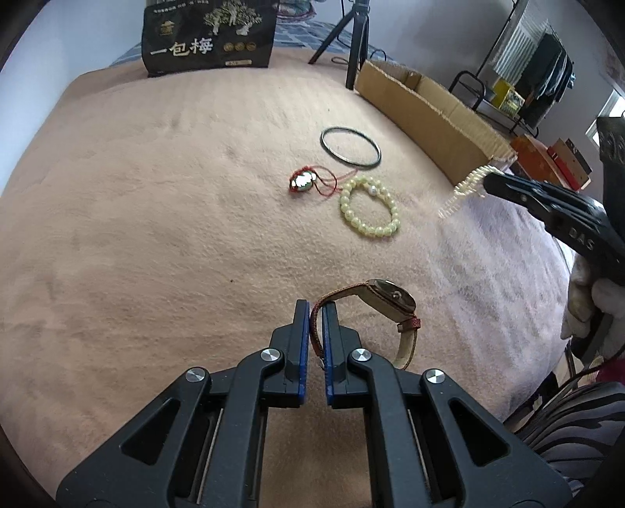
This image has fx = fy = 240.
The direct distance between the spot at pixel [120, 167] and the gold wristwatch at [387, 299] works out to 25 cm.
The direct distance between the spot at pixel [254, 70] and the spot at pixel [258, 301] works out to 38 cm.
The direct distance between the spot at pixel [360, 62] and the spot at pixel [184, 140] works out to 41 cm.
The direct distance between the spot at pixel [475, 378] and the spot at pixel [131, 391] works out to 26 cm.
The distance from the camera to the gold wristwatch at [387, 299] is 12 cm.
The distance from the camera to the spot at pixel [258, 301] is 15 cm.
